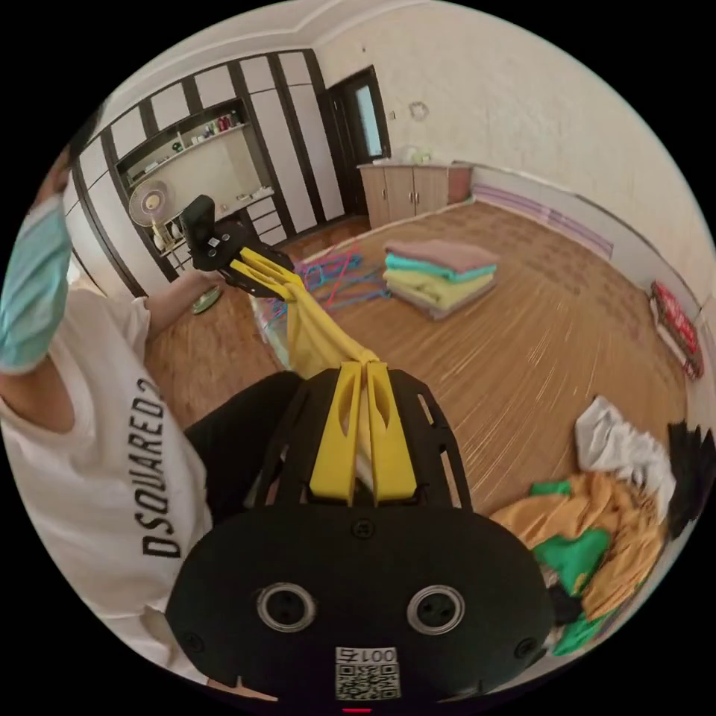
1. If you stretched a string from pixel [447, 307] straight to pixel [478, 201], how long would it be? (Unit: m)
Roughly 1.649 meters in a straight line.
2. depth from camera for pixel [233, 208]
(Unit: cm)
Its depth is about 200.0 centimeters.
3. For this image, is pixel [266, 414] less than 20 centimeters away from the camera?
No.
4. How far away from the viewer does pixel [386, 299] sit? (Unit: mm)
The depth is 667 millimeters.
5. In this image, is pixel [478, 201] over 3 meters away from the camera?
No.
